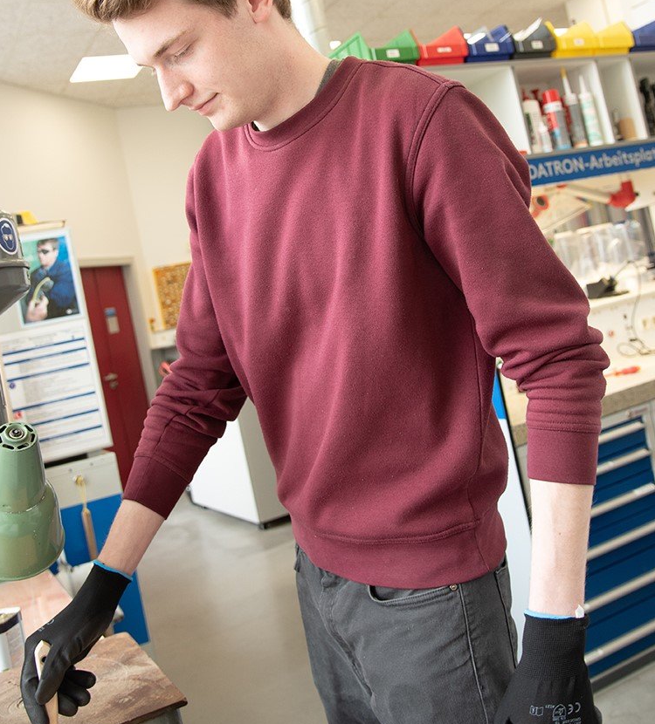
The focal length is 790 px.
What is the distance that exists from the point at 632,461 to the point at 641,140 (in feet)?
4.72

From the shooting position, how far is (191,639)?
3608mm

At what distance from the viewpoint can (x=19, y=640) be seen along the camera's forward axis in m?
1.33

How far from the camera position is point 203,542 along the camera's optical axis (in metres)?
5.22

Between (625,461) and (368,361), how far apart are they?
6.23 feet

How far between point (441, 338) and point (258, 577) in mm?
3543

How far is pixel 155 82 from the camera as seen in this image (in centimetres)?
722

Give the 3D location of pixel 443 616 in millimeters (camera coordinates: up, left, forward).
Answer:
(-305, -138, 956)

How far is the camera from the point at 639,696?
250cm

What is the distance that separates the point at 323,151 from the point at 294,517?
511 millimetres

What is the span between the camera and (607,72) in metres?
3.43

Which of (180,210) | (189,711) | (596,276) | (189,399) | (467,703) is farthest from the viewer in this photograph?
(180,210)

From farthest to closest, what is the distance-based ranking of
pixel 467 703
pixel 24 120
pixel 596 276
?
pixel 24 120 → pixel 596 276 → pixel 467 703

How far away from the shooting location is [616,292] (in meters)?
3.39

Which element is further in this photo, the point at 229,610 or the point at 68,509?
the point at 229,610

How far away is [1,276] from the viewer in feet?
3.56

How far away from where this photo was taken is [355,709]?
1.13 meters

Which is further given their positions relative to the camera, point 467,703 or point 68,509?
point 68,509

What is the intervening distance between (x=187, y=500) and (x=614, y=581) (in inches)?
184

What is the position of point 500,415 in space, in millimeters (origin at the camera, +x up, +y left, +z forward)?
(-165, -532, 2449)

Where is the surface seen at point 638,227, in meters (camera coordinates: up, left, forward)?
(0.62, -1.42, 3.65)

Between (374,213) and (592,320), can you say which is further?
(592,320)

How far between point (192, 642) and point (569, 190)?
2.65 meters
